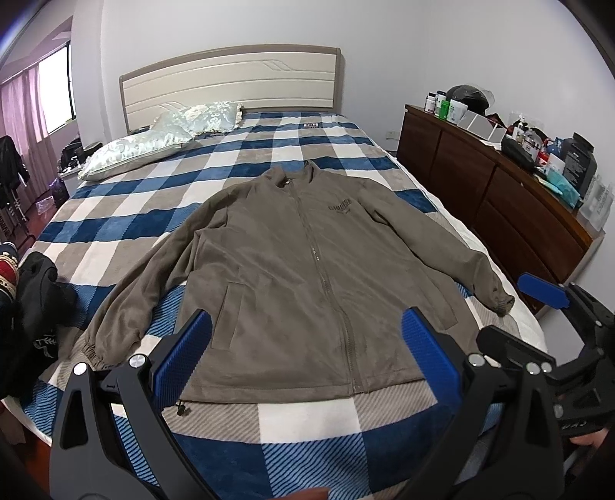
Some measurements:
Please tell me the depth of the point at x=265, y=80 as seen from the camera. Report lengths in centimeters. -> 138.6
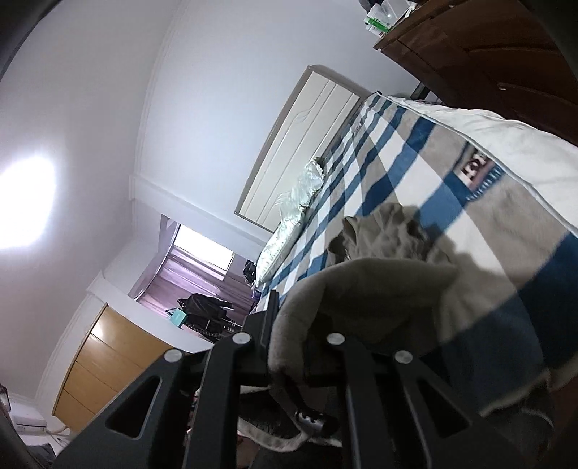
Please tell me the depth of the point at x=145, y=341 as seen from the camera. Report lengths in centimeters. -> 203.6
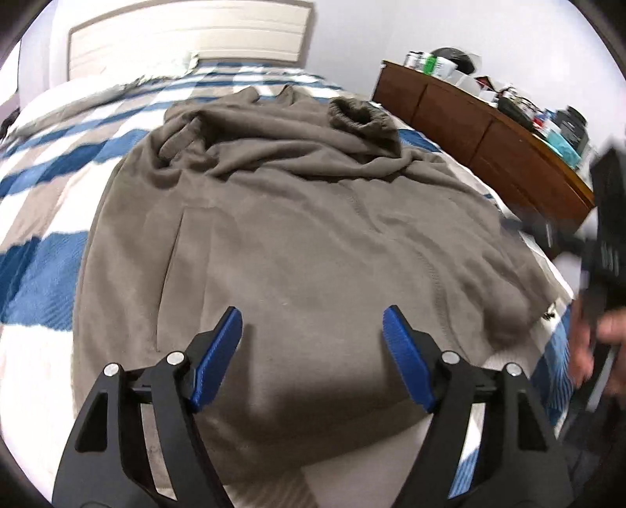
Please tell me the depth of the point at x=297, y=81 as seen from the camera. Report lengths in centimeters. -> 91.3
